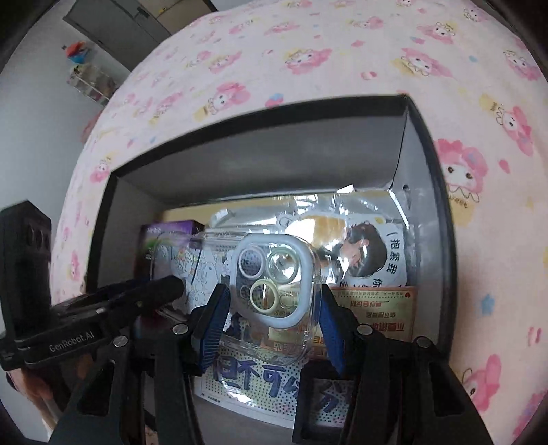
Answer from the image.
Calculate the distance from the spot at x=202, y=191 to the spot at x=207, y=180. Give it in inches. 1.1in
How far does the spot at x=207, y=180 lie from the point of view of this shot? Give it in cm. 20.7cm
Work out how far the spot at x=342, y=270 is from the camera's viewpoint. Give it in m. 0.136m
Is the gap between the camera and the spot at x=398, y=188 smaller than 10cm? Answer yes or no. No
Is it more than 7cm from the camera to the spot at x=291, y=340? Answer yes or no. Yes
